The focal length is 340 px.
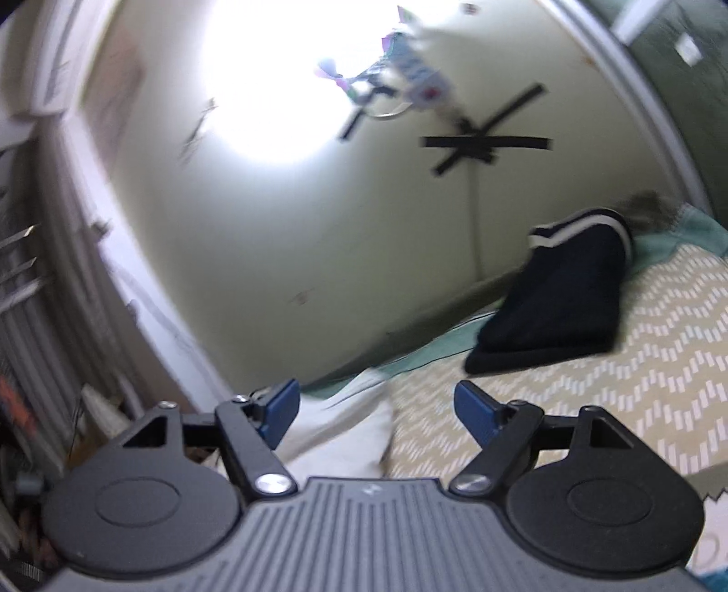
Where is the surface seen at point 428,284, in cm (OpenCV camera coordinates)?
(9.6, -4.2, 61.2)

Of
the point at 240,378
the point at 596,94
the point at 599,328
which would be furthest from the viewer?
the point at 240,378

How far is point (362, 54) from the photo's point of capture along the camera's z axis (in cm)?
42.4

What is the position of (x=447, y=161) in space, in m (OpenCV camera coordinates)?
(0.114, -0.230, 0.493)

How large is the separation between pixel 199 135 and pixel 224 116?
115 millimetres

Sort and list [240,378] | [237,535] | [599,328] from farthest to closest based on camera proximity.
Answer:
[240,378] > [599,328] > [237,535]

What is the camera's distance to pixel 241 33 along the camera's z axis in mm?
498

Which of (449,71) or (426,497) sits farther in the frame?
(449,71)

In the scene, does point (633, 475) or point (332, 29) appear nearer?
point (633, 475)

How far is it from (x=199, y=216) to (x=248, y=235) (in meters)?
0.195

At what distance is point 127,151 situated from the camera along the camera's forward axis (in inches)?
33.92

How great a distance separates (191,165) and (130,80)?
532 millimetres

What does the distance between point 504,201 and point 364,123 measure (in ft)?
0.885

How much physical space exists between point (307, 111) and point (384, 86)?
0.182 meters

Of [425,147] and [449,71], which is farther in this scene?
[425,147]

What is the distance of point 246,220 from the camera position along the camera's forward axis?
0.735m

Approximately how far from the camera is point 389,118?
0.501 metres

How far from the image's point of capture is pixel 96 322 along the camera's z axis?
109.3 centimetres

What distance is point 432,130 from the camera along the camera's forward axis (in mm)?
482

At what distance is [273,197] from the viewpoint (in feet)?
2.209

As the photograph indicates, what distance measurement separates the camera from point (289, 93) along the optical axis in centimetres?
54.1

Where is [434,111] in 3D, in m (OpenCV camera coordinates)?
(0.090, -0.298, 0.448)

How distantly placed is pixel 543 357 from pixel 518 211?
26.1cm
